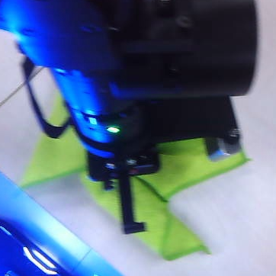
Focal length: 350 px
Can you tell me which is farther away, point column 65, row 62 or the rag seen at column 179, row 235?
My answer is the rag seen at column 179, row 235.

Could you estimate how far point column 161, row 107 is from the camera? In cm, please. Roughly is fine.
Looks like 26 cm.

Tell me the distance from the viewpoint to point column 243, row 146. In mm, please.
Point column 243, row 146 sits about 389 mm away.

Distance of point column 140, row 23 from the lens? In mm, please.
Approximately 145 mm.

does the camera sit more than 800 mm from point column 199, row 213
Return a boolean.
false

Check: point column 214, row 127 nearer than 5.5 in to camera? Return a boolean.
false

